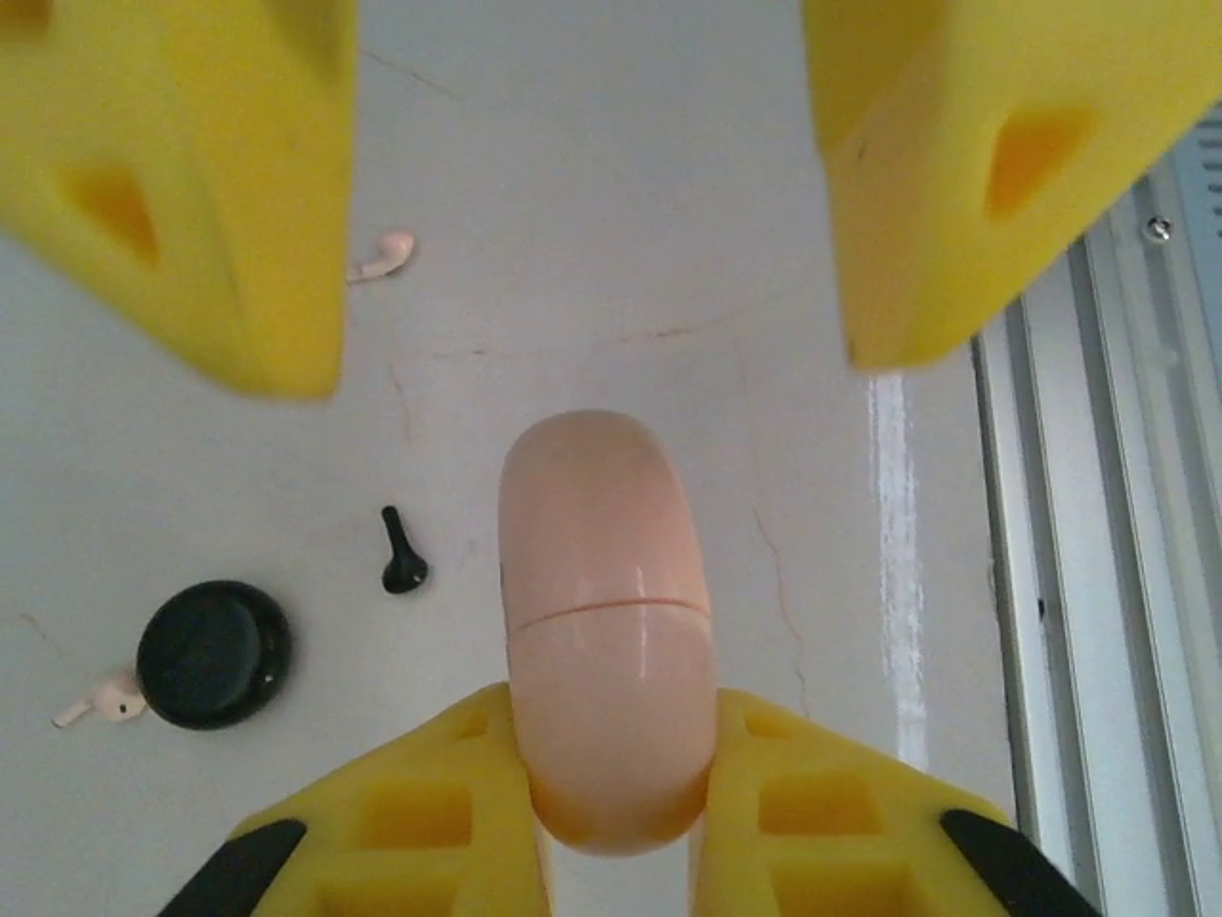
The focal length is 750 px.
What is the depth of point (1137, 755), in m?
0.25
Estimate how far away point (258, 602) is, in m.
0.25
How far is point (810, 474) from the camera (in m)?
0.28
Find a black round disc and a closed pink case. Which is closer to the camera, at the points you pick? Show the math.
Black round disc: pixel (214, 656), depth ≈ 24.7 cm
Closed pink case: pixel (604, 574), depth ≈ 6.4 cm
Compare the depths: 6.4 < 24.7
Answer: closed pink case
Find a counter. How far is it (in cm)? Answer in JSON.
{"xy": [631, 230], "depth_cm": 31.0}
